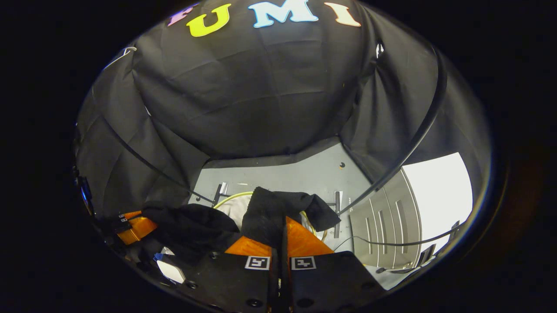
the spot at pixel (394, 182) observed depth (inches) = 12
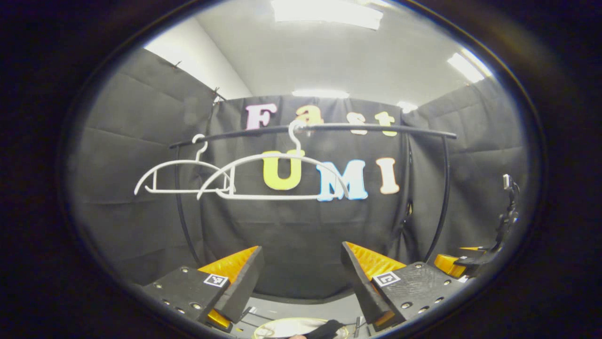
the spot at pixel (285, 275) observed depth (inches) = 36
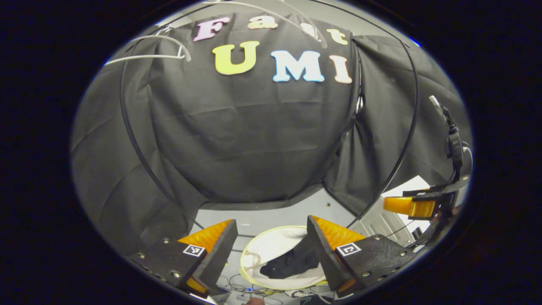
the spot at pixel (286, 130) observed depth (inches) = 36
